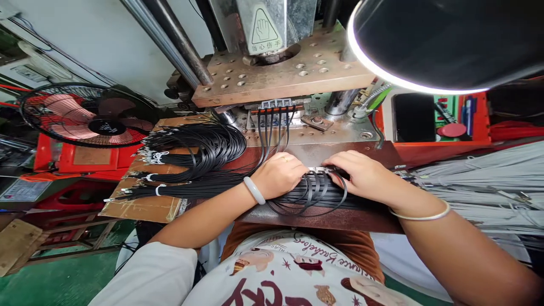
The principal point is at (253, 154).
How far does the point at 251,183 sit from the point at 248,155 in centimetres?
13.9

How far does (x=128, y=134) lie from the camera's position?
1.960ft

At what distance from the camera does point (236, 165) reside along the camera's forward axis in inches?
13.36

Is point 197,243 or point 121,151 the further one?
point 121,151

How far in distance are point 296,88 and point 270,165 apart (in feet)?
0.498

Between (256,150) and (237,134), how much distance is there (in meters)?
0.079

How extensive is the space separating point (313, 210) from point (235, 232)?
1.018 ft

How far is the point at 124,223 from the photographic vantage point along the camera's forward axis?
1308 mm

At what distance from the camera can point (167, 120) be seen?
498mm

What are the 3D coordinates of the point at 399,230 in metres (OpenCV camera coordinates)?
(0.243, 0.168, 0.222)

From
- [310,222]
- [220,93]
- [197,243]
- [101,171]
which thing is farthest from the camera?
[101,171]

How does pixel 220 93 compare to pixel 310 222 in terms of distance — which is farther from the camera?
pixel 310 222

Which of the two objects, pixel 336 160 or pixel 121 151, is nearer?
pixel 336 160

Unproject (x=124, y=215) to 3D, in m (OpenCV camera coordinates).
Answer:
(-0.326, 0.202, 0.333)

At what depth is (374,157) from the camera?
0.284m

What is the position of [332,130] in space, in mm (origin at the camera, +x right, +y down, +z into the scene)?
(198, -82, 340)

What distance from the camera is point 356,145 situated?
0.306m

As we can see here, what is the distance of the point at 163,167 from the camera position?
38.5 cm

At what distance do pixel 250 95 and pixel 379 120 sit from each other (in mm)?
350

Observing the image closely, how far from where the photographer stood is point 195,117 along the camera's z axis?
460 mm

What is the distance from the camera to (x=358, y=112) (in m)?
0.325

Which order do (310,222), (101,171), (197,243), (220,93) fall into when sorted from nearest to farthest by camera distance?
(220,93) → (197,243) → (310,222) → (101,171)

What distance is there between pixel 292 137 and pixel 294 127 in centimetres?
4.3
